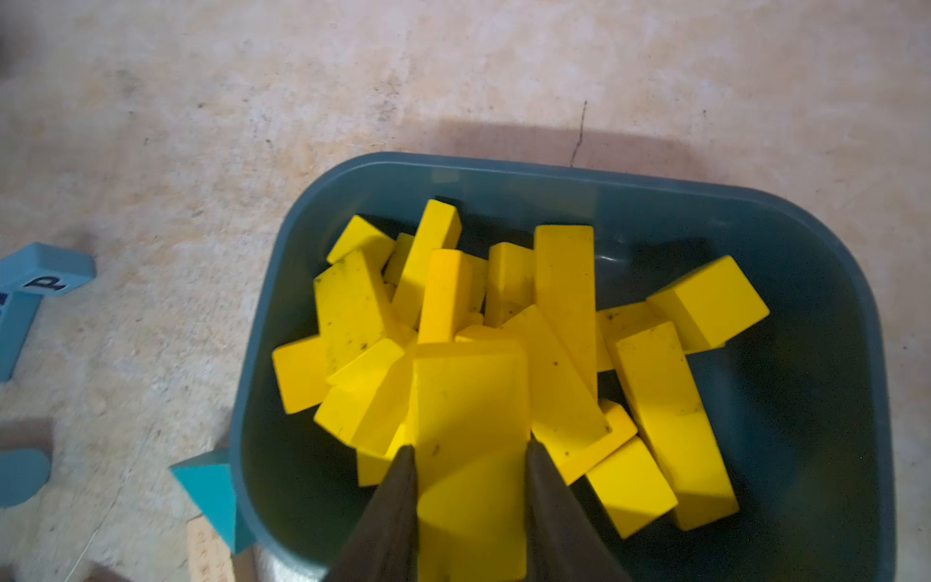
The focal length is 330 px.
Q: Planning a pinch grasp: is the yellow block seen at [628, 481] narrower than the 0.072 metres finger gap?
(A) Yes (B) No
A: A
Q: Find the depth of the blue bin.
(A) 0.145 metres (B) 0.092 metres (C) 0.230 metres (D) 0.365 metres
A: A
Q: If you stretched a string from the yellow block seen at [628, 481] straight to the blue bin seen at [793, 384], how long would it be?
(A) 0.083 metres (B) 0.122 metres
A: A
